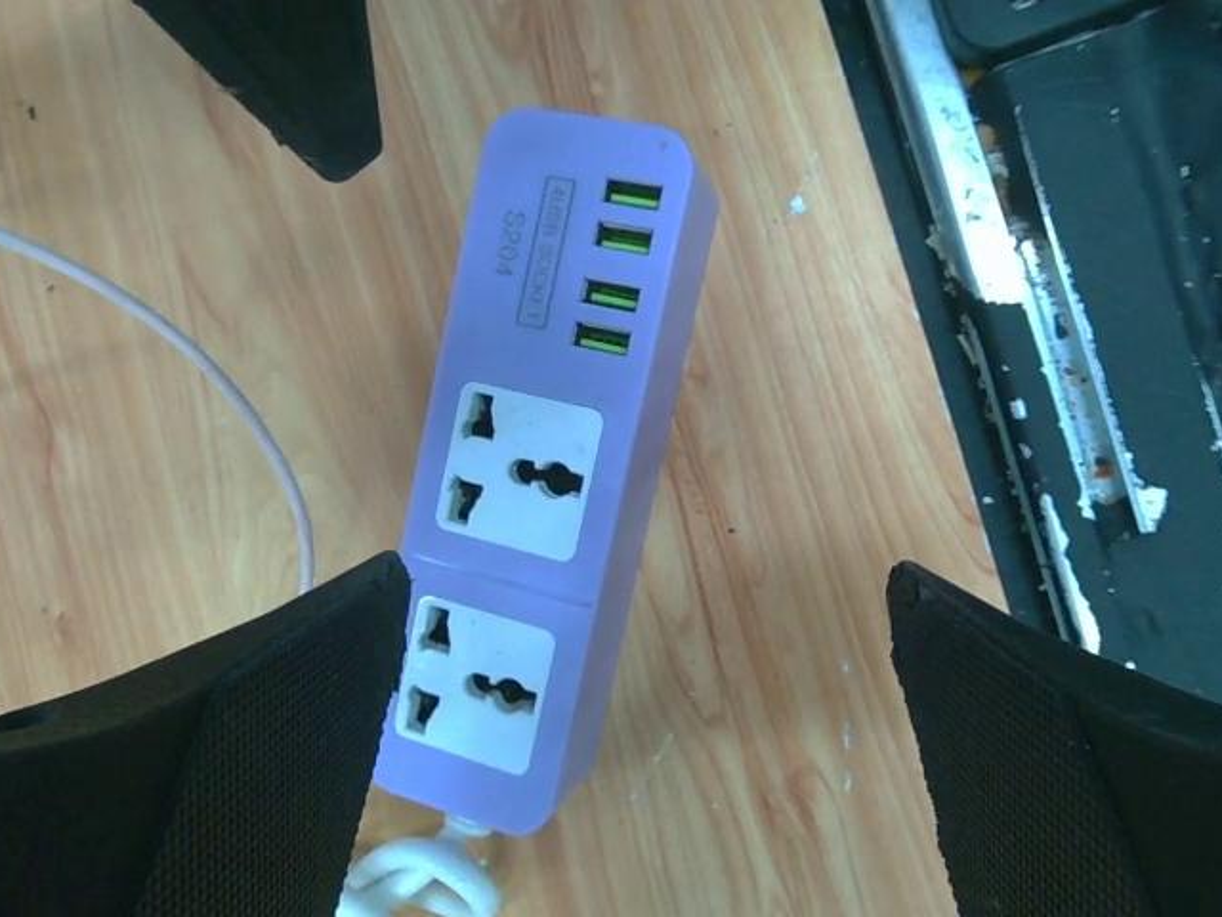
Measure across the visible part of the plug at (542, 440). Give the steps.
Physical size ≈ 15.7 cm
Opposite edges: (460, 819), (613, 121)
Size in pixels = √((613 − 460)² + (819 − 121)²) = 715 px
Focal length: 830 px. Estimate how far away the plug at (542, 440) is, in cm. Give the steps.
Distance from the camera = focal length × physical size ÷ size in pixels = 830 × 15.7 ÷ 715 = 18.2 cm
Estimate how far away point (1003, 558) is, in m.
0.189
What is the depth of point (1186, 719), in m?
0.075
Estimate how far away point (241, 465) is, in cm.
23.2
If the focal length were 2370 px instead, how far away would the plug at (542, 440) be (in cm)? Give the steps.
Distance from the camera = focal length × physical size ÷ size in pixels = 2370 × 15.7 ÷ 715 = 52.0 cm
